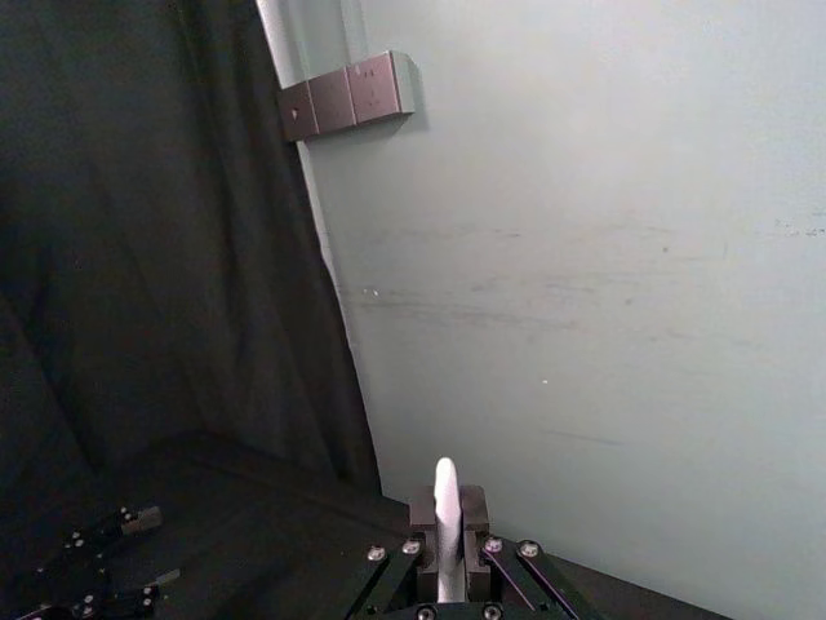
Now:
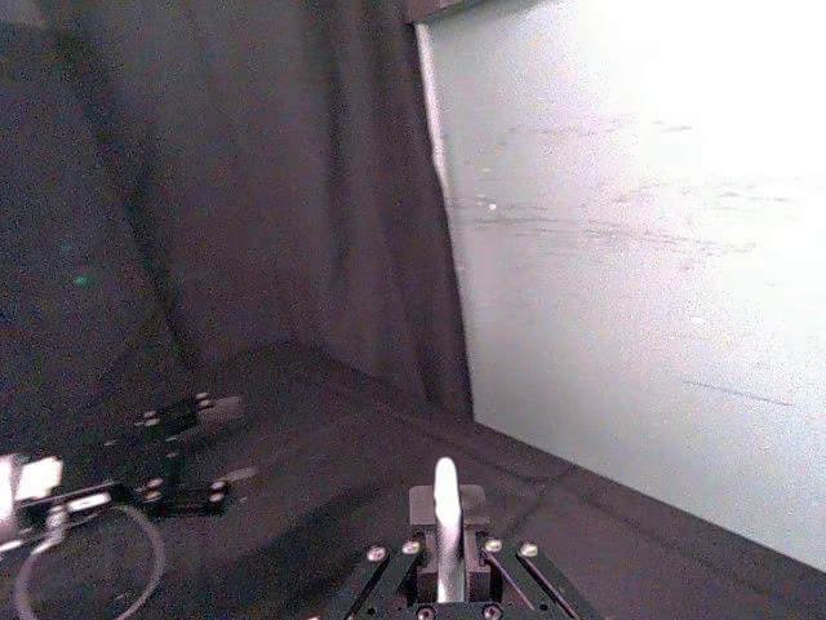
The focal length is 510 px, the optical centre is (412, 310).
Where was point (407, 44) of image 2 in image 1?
[290, 160]
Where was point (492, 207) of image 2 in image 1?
[375, 293]
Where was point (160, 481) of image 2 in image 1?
[94, 595]
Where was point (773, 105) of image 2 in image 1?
[572, 222]
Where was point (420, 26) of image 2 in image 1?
[300, 143]
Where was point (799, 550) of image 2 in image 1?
[640, 557]
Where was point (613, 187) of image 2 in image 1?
[470, 279]
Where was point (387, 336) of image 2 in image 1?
[291, 413]
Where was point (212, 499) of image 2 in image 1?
[144, 603]
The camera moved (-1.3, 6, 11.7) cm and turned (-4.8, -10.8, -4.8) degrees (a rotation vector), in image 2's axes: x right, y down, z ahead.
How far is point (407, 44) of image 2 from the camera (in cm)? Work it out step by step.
Same point in image 1: (290, 160)
Lens distortion: small
Without the rotation = (290, 160) rotated by (4.8, 10.8, 4.8) degrees = (401, 111)
Parallax in y = 111 - 44 = 67 px
Pixels from centre = 111 - 310 = -199 px
Depth = (focal length * move down - pixels from centre * move ahead) / parallax = (510 * 6 - (-199) * 11.7) / 67 = (3060 - (-2328.3)) / 67 = 5388.3 / 67 = 80.4 cm
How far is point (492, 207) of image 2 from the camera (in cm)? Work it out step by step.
Same point in image 1: (375, 293)
Lens distortion: small
Without the rotation = (375, 293) rotated by (4.8, 10.8, 4.8) degrees = (475, 251)
Parallax in y = 251 - 207 = 44 px
Pixels from centre = 251 - 310 = -59 px
Depth = (focal length * move down - pixels from centre * move ahead) / parallax = (510 * 6 - (-59) * 11.7) / 44 = (3060 - (-690.3)) / 44 = 3750.3 / 44 = 85.2 cm
